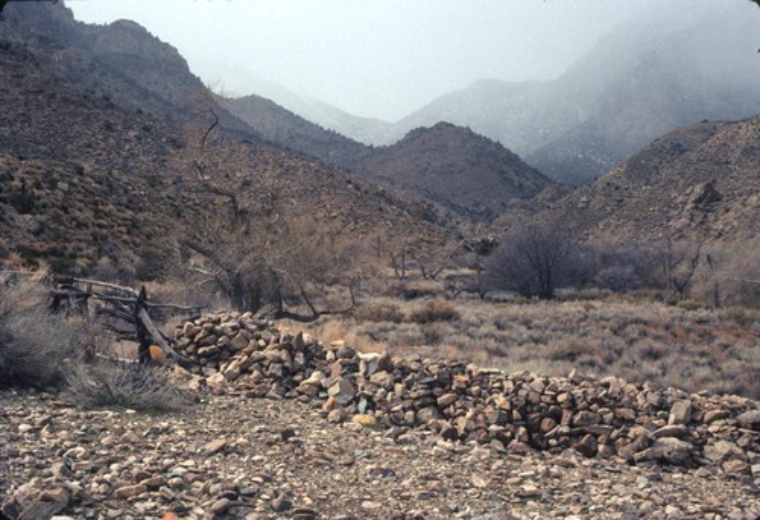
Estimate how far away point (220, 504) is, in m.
4.043
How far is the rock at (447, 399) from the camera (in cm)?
705.9
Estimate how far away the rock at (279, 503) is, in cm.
425.8
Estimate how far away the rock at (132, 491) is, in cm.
402.3
